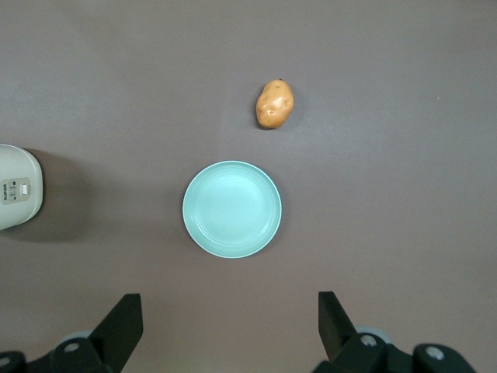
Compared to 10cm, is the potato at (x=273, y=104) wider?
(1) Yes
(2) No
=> (2)
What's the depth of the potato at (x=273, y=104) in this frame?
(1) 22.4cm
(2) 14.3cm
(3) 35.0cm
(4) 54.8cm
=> (4)
